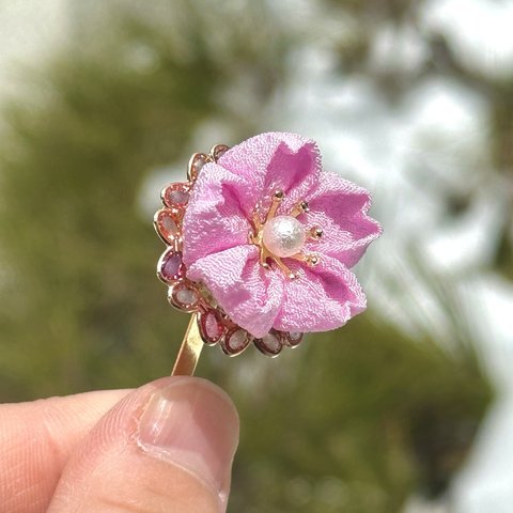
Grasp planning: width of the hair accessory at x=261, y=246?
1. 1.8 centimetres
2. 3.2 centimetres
2
